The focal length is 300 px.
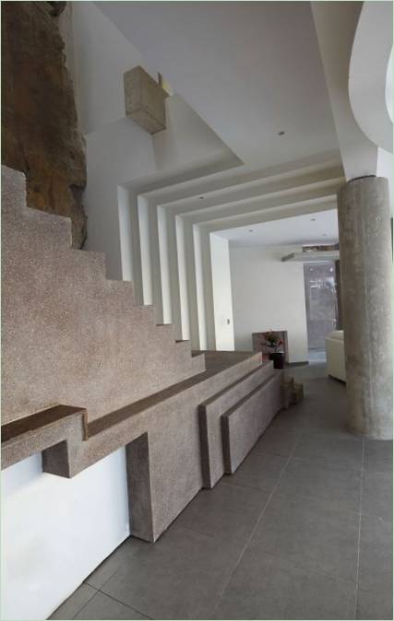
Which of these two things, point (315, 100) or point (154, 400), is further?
point (315, 100)

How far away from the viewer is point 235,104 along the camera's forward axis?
2.82m

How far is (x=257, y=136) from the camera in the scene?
3342mm

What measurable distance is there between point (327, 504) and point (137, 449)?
1.56 meters

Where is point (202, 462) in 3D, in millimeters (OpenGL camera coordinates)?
(49, -1335, -2670)

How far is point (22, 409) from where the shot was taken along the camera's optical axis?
142cm

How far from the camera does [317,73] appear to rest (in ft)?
8.23

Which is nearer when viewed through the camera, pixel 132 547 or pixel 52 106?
pixel 132 547

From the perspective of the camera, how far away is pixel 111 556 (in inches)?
77.2

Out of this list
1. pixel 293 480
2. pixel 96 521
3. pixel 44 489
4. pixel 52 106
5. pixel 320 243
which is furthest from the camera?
pixel 320 243

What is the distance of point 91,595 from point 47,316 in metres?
1.57

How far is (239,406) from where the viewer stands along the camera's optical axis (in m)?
3.12

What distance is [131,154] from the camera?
4.57 metres

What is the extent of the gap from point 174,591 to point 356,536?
123 cm

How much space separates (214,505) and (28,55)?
656cm

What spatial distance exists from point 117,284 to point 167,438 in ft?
3.87

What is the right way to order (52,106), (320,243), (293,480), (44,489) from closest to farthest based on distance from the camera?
(44,489)
(293,480)
(52,106)
(320,243)

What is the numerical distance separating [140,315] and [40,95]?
4783mm

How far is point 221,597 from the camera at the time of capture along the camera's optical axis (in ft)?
5.38

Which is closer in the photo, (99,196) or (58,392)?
(58,392)

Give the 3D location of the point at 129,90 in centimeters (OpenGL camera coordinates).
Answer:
(-82, 269, -371)

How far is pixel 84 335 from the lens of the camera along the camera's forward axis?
5.79ft

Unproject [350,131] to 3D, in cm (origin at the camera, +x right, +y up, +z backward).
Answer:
(124, 145, -246)
